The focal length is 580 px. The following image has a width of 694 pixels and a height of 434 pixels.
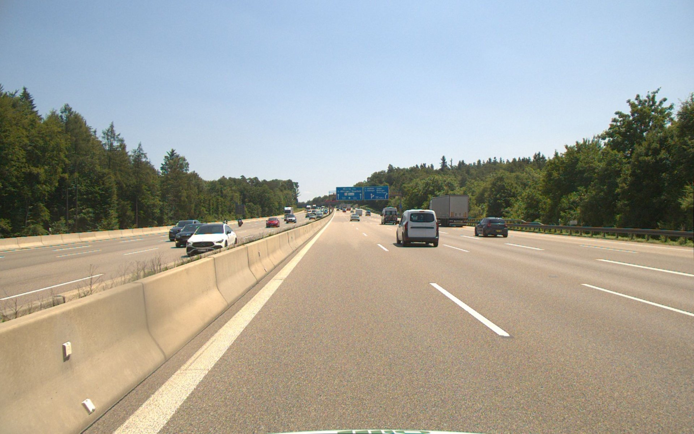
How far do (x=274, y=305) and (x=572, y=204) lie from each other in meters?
56.5

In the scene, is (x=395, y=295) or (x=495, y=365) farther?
(x=395, y=295)

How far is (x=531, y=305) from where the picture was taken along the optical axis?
1020cm

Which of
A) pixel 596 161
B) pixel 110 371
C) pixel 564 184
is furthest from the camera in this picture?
pixel 564 184

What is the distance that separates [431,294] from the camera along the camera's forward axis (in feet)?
38.0

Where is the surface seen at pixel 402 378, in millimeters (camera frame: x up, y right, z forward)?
(-1490, 476, 5527)

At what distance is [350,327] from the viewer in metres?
8.05

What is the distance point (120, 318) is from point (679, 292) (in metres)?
11.3

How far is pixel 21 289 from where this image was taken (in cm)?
1607

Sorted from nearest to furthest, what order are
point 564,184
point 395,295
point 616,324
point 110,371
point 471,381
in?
point 110,371, point 471,381, point 616,324, point 395,295, point 564,184

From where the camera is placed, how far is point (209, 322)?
7945 millimetres

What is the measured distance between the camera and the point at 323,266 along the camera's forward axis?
1724 cm

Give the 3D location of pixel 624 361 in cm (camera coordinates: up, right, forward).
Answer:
(-151, 291, 626)

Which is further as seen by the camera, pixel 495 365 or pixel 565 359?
pixel 565 359

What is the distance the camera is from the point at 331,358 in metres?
6.30

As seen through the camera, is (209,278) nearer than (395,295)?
Yes

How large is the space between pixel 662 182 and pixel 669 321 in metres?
41.9

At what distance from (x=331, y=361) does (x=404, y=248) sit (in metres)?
21.1

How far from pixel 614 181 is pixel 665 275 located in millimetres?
39968

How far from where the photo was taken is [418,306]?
33.0 ft

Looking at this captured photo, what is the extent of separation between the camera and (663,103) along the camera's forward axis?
56843 mm

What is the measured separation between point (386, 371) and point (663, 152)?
4649 centimetres

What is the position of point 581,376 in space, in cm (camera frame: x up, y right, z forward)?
(-149, 221, 562)
